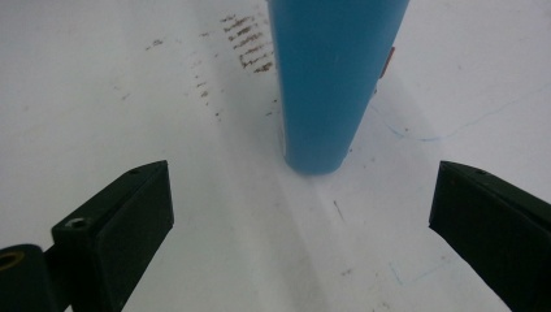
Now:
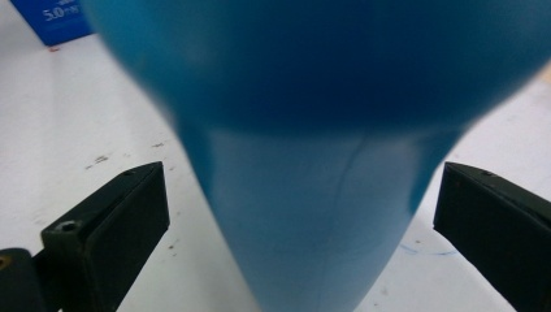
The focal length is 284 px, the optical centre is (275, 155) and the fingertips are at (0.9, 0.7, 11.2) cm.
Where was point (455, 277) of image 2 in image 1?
[428, 156]
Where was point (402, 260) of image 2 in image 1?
[390, 141]
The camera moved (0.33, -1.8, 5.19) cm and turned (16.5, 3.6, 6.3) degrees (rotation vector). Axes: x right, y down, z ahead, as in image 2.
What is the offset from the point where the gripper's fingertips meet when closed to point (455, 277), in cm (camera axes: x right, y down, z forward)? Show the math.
Match in image 1: (428, 156)
Lens distortion: small
With the camera's turn undone = (428, 156) rotated by (-16.5, -3.6, -6.3) degrees = (414, 222)
Shift in y = 222 − 277 = -55 px
Pixels from centre = 222 − 155 = 67 px
Depth = (focal length × move down − pixels from centre × move ahead) ÷ shift = (284 × (-1.8) − 67 × 5.19) ÷ (-55) = (-511.2 − 347.73) ÷ (-55) = -858.93 ÷ (-55) = 15.6 cm
Right of the camera = (x − centre x) × depth ÷ focal length = (455 − 275) × 15.6 ÷ 284 = 9.9 cm
Down from the camera = (y − centre y) × depth ÷ focal length = (277 − 155) × 15.6 ÷ 284 = 6.7 cm
Offset = (right, down, depth) − fingertips = (9.9, 6.7, 15.6) − (0.9, 0.7, 11.2) = (9.0, 6.0, 4.4) cm
Would the fingertips close on that exact spot? no
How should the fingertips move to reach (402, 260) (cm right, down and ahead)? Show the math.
Match in image 1: (390, 141)
Lens distortion: small
With the camera's turn undone = (390, 141) rotated by (-16.5, -3.6, -6.3) degrees = (374, 212)
Shift in y = 212 − 260 = -48 px
Pixels from centre = 212 − 155 = 57 px
Depth = (focal length × move down − pixels from centre × move ahead) ÷ shift = (284 × (-1.8) − 57 × 5.19) ÷ (-48) = (-511.2 − 295.83) ÷ (-48) = -807.03 ÷ (-48) = 16.8 cm
Right of the camera = (x − centre x) × depth ÷ focal length = (402 − 275) × 16.8 ÷ 284 = 7.5 cm
Down from the camera = (y − centre y) × depth ÷ focal length = (260 − 155) × 16.8 ÷ 284 = 6.2 cm
Offset = (right, down, depth) − fingertips = (7.5, 6.2, 16.8) − (0.9, 0.7, 11.2) = (6.6, 5.5, 5.6) cm
Would the fingertips close on that exact spot? no
